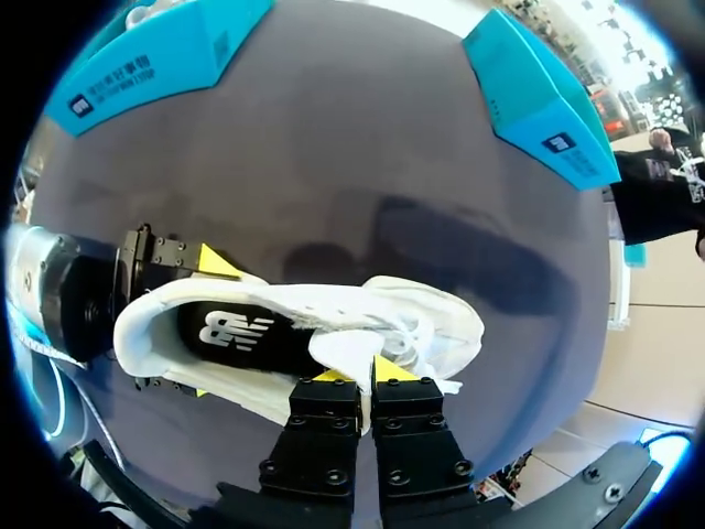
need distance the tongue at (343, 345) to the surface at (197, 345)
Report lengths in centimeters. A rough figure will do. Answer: 13cm
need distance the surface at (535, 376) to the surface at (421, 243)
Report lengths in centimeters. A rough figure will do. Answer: 34cm
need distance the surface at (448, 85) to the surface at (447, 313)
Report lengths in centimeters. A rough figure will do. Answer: 34cm
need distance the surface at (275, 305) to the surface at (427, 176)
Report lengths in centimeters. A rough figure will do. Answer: 21cm
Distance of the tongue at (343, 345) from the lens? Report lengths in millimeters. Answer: 111mm
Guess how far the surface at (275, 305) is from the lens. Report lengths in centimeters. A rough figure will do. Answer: 11cm
